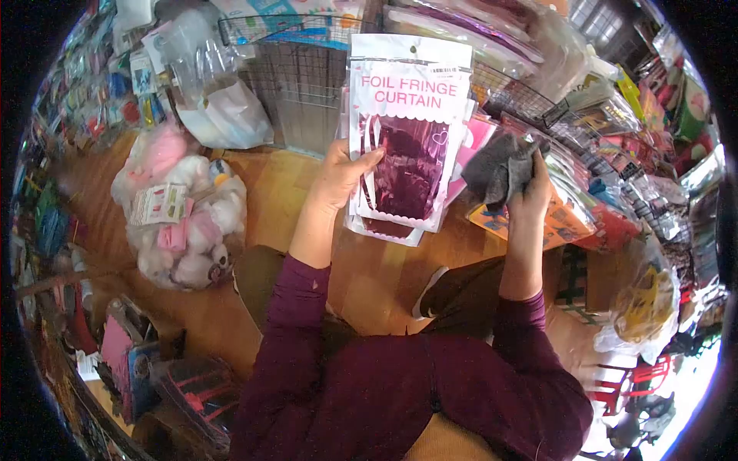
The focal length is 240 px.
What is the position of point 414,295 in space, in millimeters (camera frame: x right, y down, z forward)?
(147, 220, 813)

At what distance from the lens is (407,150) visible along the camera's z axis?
0.905 feet

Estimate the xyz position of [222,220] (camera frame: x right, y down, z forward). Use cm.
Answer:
(-48.5, -4.5, 65.0)

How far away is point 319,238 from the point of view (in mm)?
318

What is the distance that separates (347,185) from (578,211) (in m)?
0.574

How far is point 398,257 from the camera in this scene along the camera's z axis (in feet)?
2.844

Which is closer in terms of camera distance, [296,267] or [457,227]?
[296,267]

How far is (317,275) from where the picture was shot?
0.323m

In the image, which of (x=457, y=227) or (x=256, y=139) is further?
(x=457, y=227)

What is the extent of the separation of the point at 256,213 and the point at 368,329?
0.629 metres

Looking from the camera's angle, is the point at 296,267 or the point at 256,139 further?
the point at 256,139

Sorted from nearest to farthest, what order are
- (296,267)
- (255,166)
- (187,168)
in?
(296,267), (187,168), (255,166)

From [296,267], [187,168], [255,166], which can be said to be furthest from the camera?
[255,166]

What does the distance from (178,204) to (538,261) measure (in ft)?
2.848

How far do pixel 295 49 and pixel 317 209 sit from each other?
1.627 feet

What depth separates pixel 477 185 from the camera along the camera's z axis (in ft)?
0.988

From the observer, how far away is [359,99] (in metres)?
0.246

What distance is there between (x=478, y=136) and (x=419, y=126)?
0.247m

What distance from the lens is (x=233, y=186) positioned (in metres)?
0.728

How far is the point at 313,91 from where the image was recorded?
0.605 metres

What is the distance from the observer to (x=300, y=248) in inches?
12.44

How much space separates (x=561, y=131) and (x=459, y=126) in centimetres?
29.1

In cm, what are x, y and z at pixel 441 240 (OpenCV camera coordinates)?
(28.0, 2.7, 93.2)
